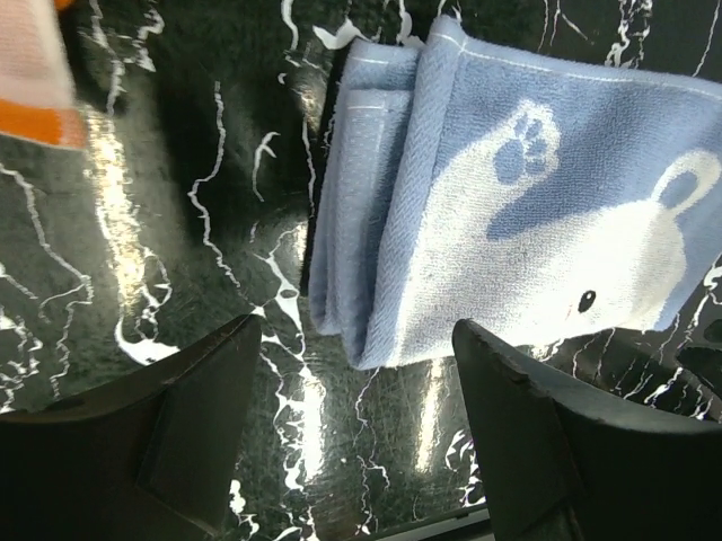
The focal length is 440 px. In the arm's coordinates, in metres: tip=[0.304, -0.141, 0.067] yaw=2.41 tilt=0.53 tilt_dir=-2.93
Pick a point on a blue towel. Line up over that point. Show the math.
Blue towel: at (555, 213)
Going straight down, the gripper lands at: (333, 292)
Gap right in the image ≈ 0.100 m
Gap up in the image ≈ 0.024 m
Image right, in the arm's axes = (cos(yaw), sin(yaw)) = (cos(2.41), sin(2.41)) = (-0.744, 0.668)
Image up, in the arm's axes = (-sin(yaw), cos(yaw)) = (-0.668, -0.744)
Move = gap right × image right + gap up × image up = 0.100 × (-0.744, 0.668) + 0.024 × (-0.668, -0.744) = (-0.090, 0.049) m
Target = tip + move = (0.304, -0.141) + (-0.090, 0.049) = (0.214, -0.092) m
Distance to move = √((-0.090)² + 0.049²) = 0.102 m
Lined up before the move (within 0.02 m)? 0.102 ≥ 0.02, so no
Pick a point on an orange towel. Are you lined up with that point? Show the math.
Orange towel: at (38, 112)
Going straight down, the gripper lands at: (333, 292)
Gap right in the image ≈ -0.082 m
Gap up in the image ≈ 0.070 m
Image right, in the arm's axes = (cos(yaw), sin(yaw)) = (cos(2.41), sin(2.41)) = (-0.744, 0.668)
Image up, in the arm's axes = (-sin(yaw), cos(yaw)) = (-0.668, -0.744)
Move = gap right × image right + gap up × image up = -0.082 × (-0.744, 0.668) + 0.070 × (-0.668, -0.744) = (0.014, -0.107) m
Target = tip + move = (0.304, -0.141) + (0.014, -0.107) = (0.318, -0.248) m
Distance to move = √(0.014² + (-0.107)²) = 0.108 m
Lined up (within 0.02 m)? 0.108 ≥ 0.02, so no
